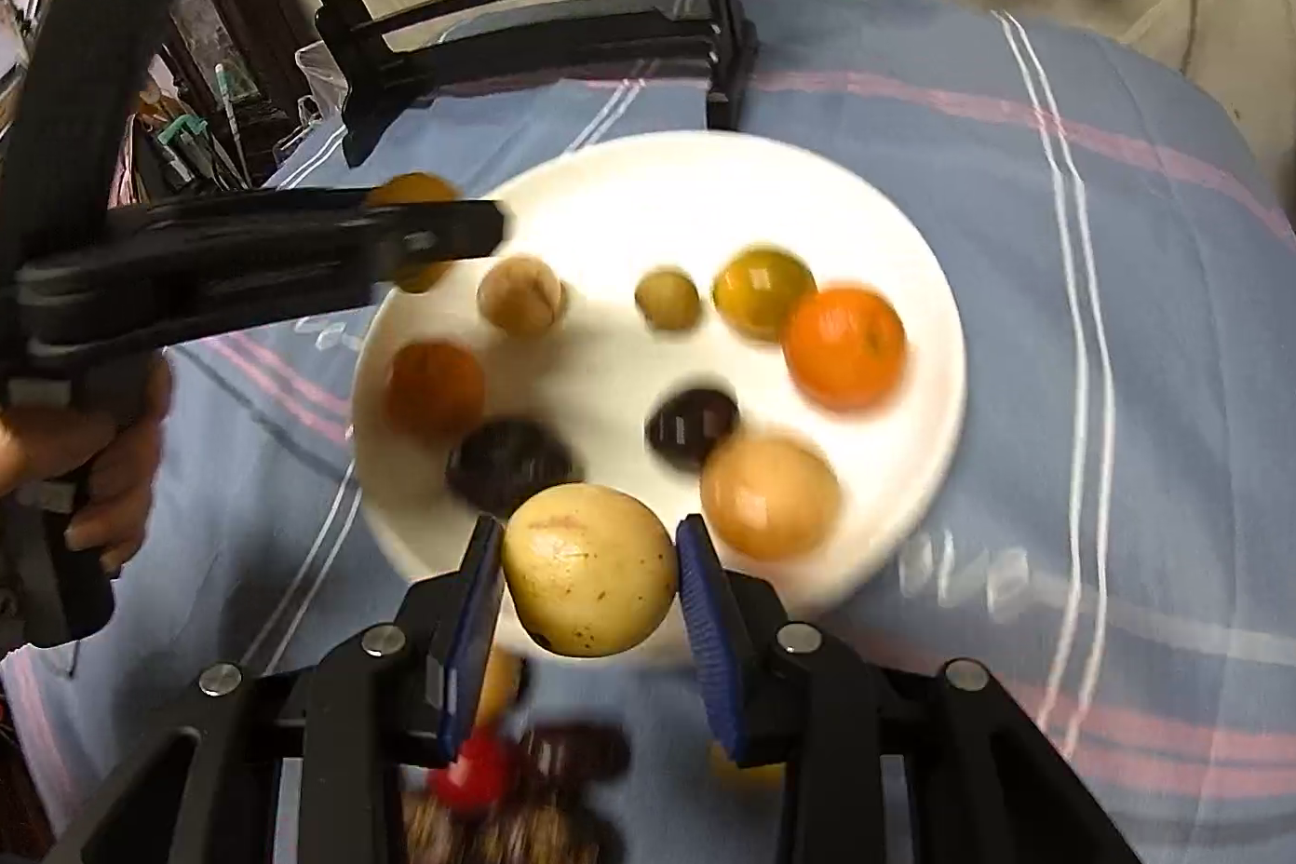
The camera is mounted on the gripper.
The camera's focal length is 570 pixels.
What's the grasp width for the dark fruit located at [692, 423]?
3.1 cm
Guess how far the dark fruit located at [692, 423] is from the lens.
19.3 cm
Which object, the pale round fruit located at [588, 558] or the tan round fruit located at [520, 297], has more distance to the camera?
the tan round fruit
